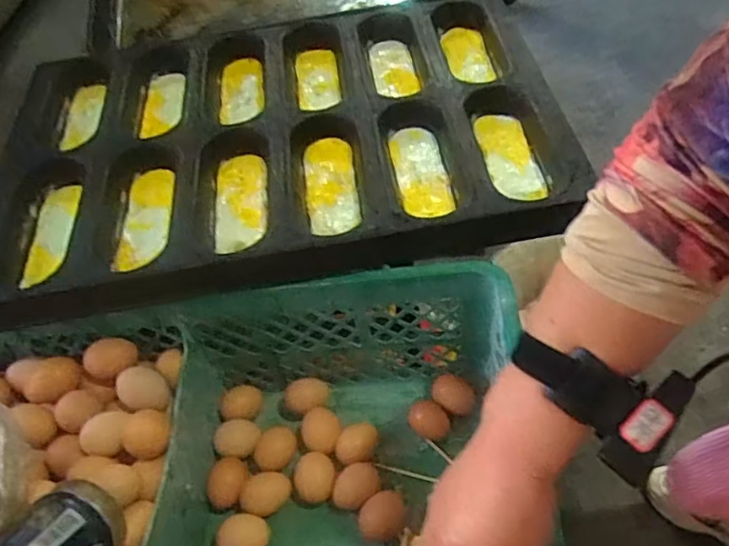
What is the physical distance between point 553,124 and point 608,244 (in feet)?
1.11

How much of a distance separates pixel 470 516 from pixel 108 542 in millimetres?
287

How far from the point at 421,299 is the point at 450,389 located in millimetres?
118

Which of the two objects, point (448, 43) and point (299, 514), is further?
point (448, 43)

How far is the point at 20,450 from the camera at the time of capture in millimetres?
473

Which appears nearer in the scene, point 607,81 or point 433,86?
point 433,86

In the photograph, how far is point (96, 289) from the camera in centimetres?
56.5

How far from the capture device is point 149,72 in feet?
2.65

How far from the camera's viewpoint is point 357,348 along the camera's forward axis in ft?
2.17

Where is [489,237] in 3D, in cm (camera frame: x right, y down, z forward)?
(11.8, -3.3, 56.8)

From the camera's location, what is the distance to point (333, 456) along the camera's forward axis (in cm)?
63.9

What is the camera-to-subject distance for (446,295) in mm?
600

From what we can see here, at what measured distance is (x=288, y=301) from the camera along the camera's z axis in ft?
1.99

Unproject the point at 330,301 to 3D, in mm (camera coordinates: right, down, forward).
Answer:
(-33, 29, 606)

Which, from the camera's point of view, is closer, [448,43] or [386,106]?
[386,106]

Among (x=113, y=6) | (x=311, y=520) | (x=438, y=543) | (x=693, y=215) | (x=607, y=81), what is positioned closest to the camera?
(x=693, y=215)

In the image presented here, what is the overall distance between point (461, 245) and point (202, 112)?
347 millimetres

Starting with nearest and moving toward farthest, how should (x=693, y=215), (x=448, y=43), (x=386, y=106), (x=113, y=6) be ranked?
1. (x=693, y=215)
2. (x=386, y=106)
3. (x=448, y=43)
4. (x=113, y=6)

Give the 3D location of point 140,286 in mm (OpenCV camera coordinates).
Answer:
(-199, 13, 567)

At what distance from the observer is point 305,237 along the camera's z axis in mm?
565

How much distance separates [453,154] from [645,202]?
33.8 cm

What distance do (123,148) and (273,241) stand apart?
0.779 feet

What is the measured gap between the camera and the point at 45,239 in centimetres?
65.2
